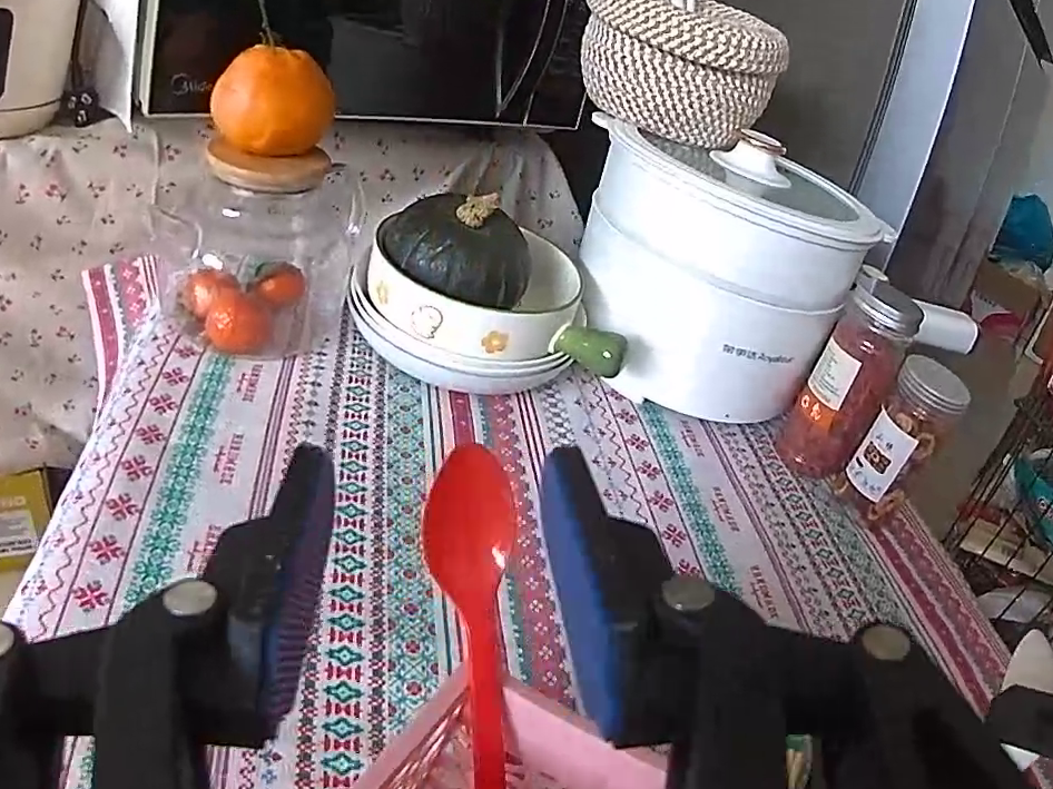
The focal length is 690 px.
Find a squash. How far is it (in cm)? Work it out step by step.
Location: (450, 244)
Edges: (383, 222), (530, 262)
Size in the image = sqrt((530 - 383)^2 + (262 - 222)^2) = 152 px
True size ≈ 10.2 cm
Distance = focal length * true size / size in the image = 690 * 10.2 / 152 = 46.3 cm
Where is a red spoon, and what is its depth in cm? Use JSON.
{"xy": [468, 520], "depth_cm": 17.6}
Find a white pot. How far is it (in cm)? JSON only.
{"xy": [746, 218], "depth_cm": 39.9}
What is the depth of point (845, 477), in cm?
42.2
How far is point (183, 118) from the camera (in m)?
0.523
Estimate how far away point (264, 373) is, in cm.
43.1
